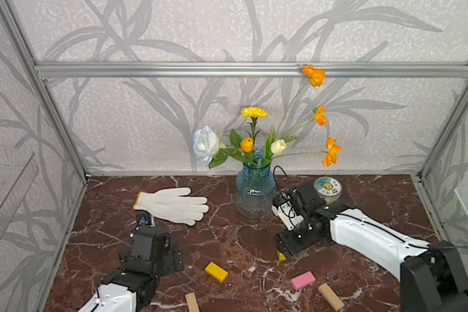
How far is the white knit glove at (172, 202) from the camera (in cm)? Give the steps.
Edge pixels: (138, 193), (207, 212)
True span ≈ 23.7 cm
Span in pixels = sqrt((207 - 138)^2 + (212 - 193)^2) = 72 px
Focal length ≈ 360 px
Depth = focal length * true span / span in pixels = 360 * 23.7 / 72 = 118.5 cm
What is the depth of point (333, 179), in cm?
110.5
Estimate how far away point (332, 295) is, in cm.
94.5
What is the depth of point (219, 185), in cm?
120.6
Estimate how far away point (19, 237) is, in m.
0.94
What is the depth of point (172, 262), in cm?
82.1
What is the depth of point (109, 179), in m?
1.23
